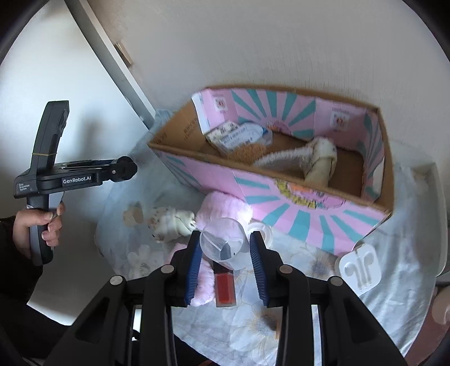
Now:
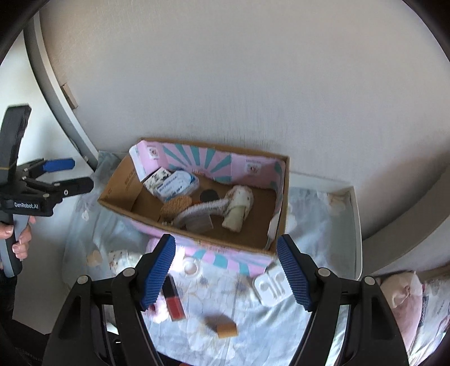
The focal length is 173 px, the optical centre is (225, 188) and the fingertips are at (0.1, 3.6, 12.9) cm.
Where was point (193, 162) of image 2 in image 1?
[268, 113]
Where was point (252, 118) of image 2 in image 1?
[337, 61]
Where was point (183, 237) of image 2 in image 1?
[261, 178]
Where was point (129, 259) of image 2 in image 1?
[176, 217]
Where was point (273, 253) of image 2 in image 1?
[386, 210]
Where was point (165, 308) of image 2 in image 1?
[211, 287]
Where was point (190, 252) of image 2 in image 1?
[260, 215]
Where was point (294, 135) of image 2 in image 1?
[382, 84]
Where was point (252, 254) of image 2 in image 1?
[360, 208]
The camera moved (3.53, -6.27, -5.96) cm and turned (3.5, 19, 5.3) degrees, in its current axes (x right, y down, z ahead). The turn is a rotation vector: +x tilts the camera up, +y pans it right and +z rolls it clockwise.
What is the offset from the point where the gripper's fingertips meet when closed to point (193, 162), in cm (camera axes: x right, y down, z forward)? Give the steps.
In image 1: (268, 113)
Lens distortion: too large to triangulate
Depth ≈ 34.9 cm
Right of the camera ≈ -6.6 cm
Down from the camera ≈ -5.3 cm
From the fingertips = (right, down, depth) − fingertips = (-6.6, -5.3, 34.9) − (0.1, 3.6, 12.9) = (-6.7, -8.9, 22.0) cm
Between the fingers? no
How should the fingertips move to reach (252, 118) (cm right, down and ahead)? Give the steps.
In image 1: (337, 61)
Lens distortion: too large to triangulate
Depth ≈ 25.9 cm
Right of the camera ≈ 4.4 cm
Down from the camera ≈ -11.2 cm
From the fingertips = (right, down, depth) − fingertips = (4.4, -11.2, 25.9) − (0.1, 3.6, 12.9) = (4.3, -14.8, 13.0) cm
Between the fingers? no
